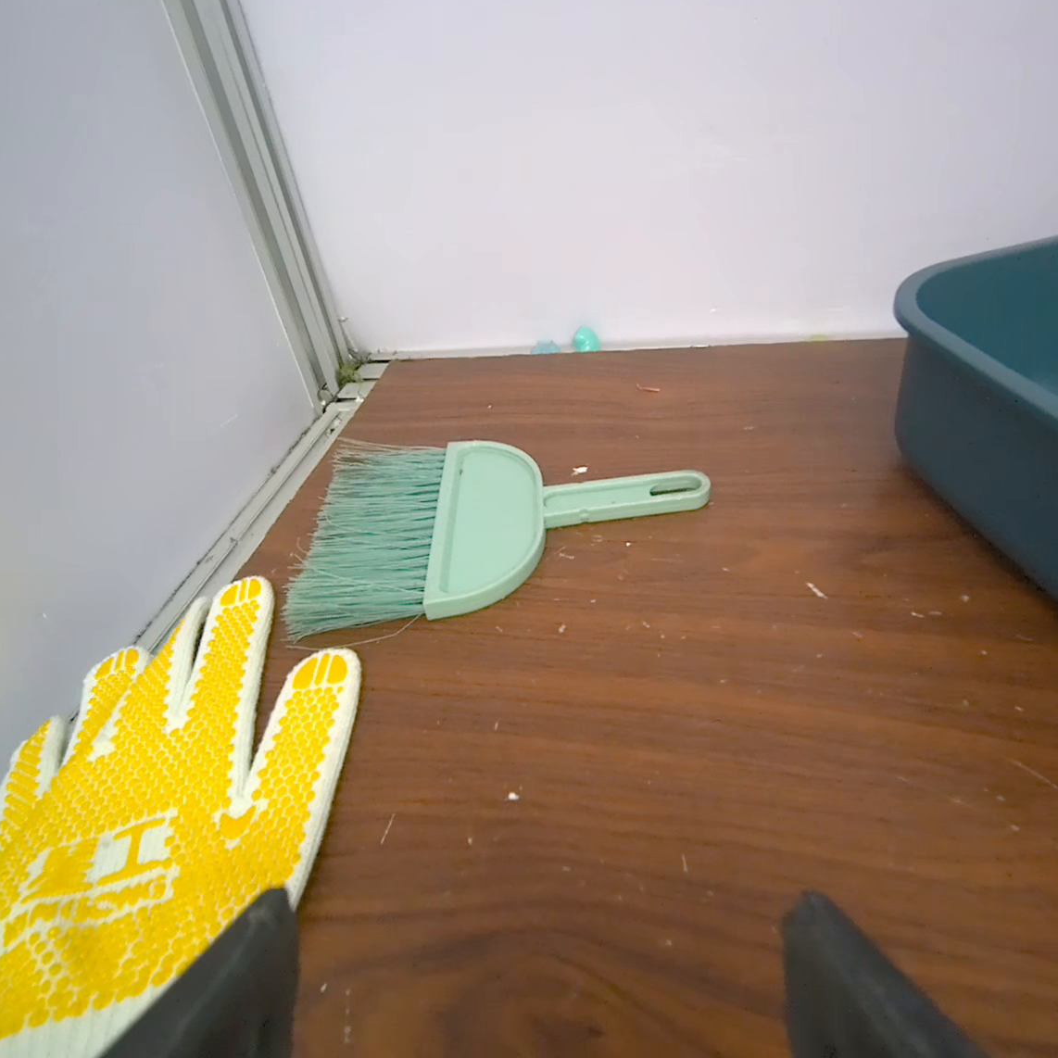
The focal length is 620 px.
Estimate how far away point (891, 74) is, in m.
0.339
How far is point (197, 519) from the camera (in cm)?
36.8
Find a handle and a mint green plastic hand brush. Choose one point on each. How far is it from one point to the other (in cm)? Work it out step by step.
Handle: pixel (664, 492), depth ≈ 31.3 cm
Mint green plastic hand brush: pixel (435, 519), depth ≈ 30.8 cm
Gap across the image ≈ 11.5 cm
Depth gap = 31.3 - 30.8 = 0.5 cm
Straight-line distance = √(gap across the image² + depth gap²) = √(11.5² + 0.5²) = 11.5 cm
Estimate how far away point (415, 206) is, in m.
0.430
